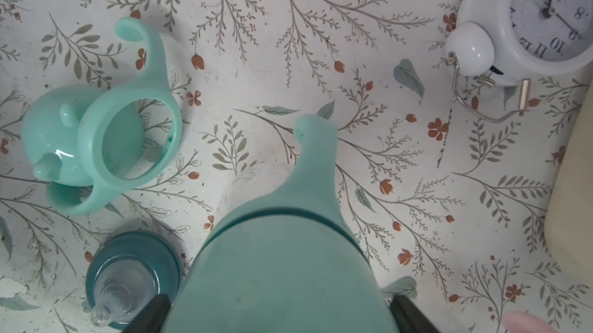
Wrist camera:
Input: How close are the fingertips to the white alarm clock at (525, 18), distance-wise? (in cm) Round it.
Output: 24
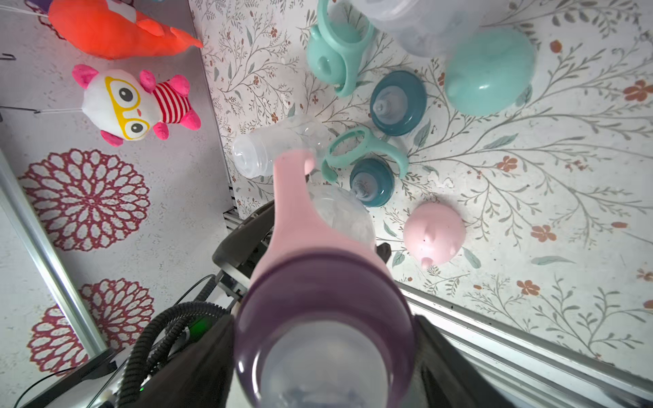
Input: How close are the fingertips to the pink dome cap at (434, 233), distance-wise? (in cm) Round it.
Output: 20
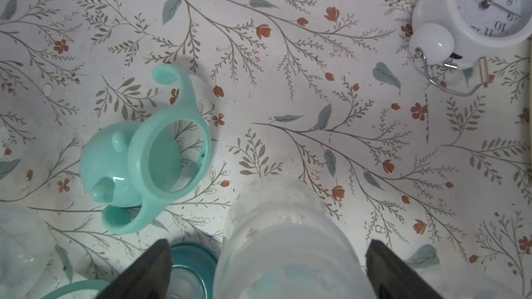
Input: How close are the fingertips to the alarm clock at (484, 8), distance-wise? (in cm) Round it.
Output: 26
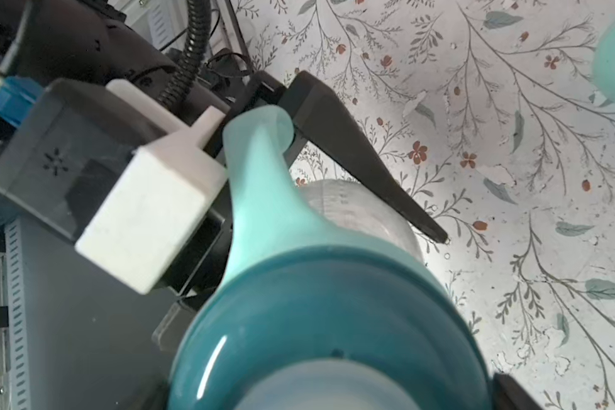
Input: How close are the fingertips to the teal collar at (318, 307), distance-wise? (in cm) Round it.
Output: 3
